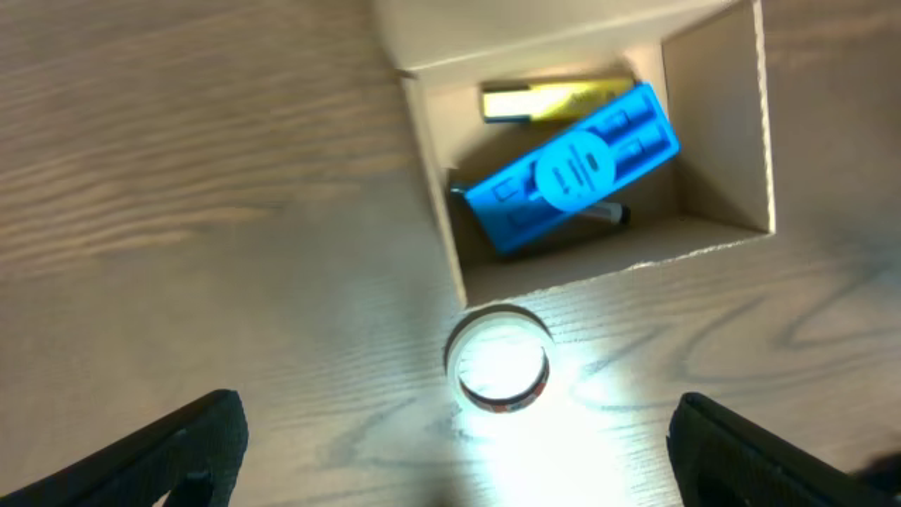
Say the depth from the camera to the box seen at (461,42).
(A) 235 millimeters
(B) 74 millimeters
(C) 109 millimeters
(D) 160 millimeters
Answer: A
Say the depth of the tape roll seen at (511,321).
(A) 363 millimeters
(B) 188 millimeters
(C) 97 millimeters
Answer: A
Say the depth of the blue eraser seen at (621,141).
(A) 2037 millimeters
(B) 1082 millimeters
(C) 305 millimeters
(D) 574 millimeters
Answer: C
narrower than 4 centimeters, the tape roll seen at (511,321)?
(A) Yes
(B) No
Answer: B
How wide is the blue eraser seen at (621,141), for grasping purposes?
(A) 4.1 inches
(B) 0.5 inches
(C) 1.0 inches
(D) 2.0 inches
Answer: D
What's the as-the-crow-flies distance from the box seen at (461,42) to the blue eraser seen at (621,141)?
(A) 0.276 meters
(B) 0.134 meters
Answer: B
